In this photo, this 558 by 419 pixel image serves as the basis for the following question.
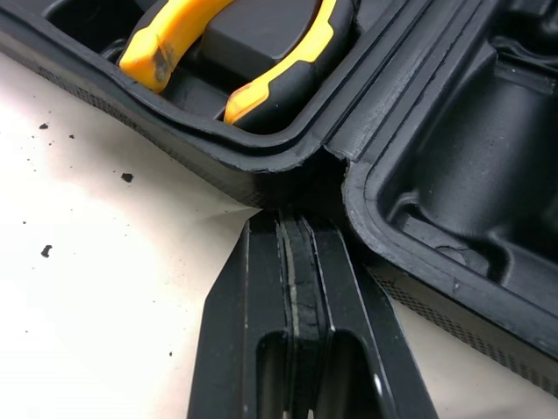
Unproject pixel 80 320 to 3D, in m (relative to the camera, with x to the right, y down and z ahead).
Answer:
(-0.056, 0.031, 0.096)

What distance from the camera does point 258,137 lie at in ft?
0.242

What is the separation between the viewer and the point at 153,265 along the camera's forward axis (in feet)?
0.330

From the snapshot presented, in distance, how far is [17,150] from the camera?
0.396 feet

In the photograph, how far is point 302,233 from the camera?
7.3 centimetres

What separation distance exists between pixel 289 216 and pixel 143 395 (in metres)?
0.060

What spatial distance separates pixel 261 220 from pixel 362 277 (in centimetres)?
2.6

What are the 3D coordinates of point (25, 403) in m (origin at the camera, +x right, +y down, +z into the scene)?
(-0.066, 0.050, 0.088)

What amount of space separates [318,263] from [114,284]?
0.066 meters

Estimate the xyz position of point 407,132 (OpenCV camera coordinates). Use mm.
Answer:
(29, -18, 78)

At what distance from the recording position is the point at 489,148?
105 millimetres

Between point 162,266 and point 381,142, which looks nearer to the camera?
point 381,142

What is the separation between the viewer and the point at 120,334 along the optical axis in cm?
9.4

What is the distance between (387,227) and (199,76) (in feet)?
0.257

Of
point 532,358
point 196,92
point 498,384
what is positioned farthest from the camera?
point 196,92

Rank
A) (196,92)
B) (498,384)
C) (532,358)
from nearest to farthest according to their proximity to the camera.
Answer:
(532,358) < (498,384) < (196,92)

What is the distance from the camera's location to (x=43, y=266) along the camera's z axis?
103 millimetres

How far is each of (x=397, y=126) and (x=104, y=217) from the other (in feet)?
0.293

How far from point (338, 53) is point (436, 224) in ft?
0.182

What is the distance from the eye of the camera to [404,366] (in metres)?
0.053

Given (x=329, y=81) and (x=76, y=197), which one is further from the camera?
(x=76, y=197)

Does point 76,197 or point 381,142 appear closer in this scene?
point 381,142

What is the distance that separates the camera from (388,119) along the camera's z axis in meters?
0.079
